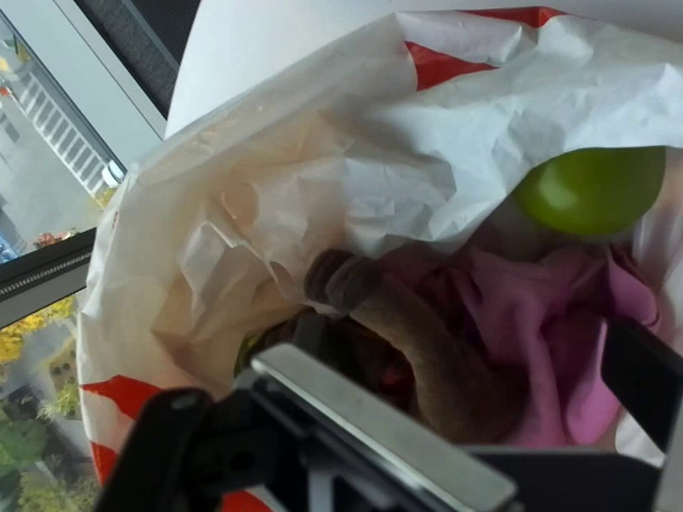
the camera and point <339, 104> less than 10cm apart?
(A) No
(B) Yes
=> (A)
Please give distance of point <189, 400> from point <670, 77>.
(A) 8.2cm
(B) 4.3cm
(C) 29.5cm
(D) 15.5cm
=> (D)
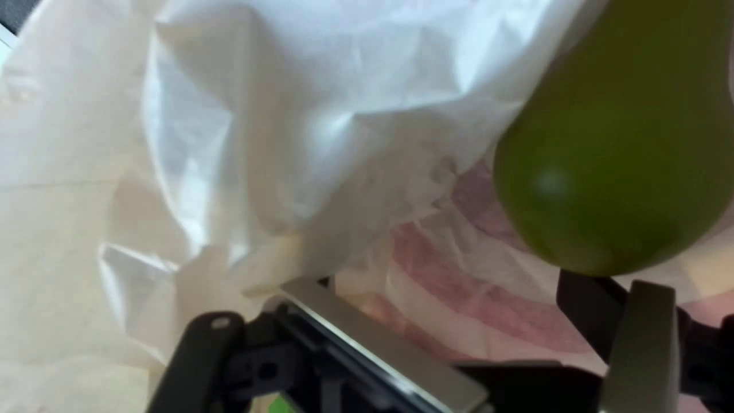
the camera and point <697, 295> less than 30cm apart?
(A) No
(B) Yes
=> (B)
Please give distance of point <697, 295> from point <660, 172>.
(A) 6.2cm
(B) 3.8cm
(C) 16.7cm
(D) 10.2cm
=> (D)
